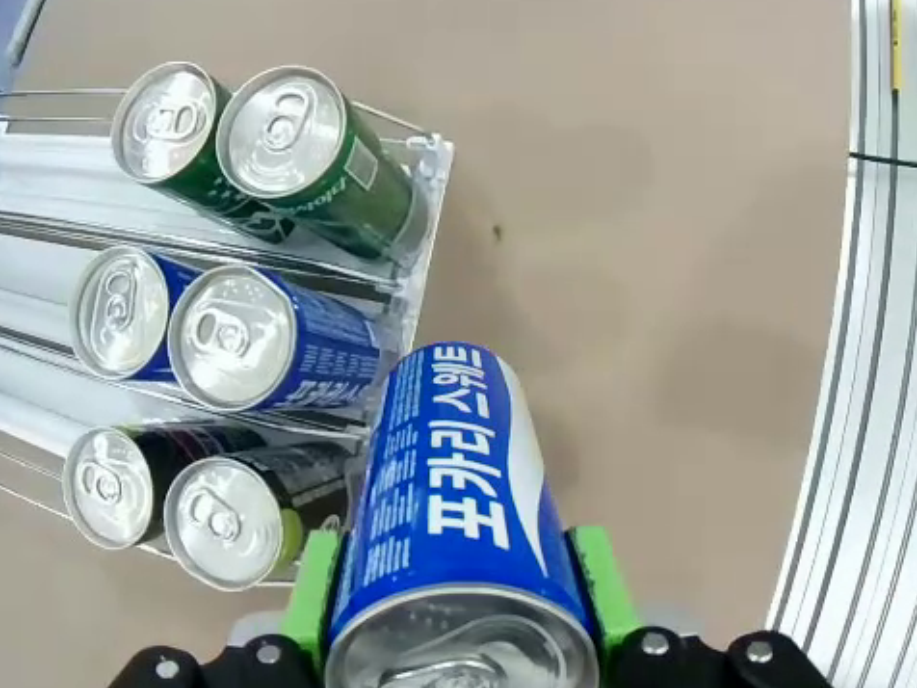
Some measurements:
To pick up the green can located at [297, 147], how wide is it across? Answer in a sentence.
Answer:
The green can located at [297, 147] is roughly 4.8 centimeters across.
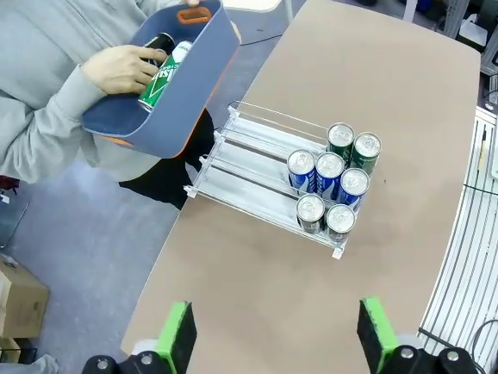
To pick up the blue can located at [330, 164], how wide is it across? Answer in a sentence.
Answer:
The blue can located at [330, 164] is roughly 4.1 centimeters across.
